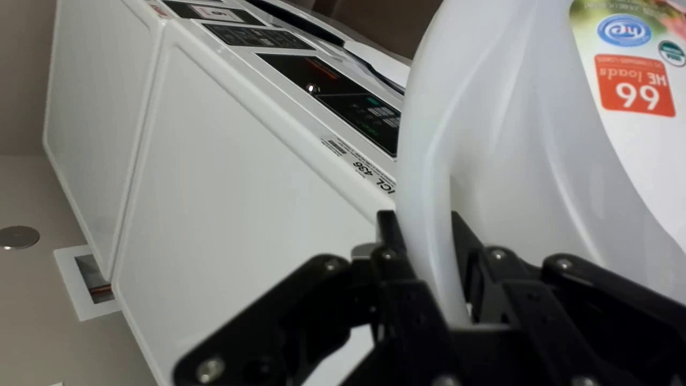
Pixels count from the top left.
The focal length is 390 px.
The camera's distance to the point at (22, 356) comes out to 89 cm.
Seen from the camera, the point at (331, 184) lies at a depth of 46 cm.
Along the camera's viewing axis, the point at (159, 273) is 78 cm out.
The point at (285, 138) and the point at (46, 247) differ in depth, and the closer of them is the point at (285, 138).
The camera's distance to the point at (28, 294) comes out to 101 cm.
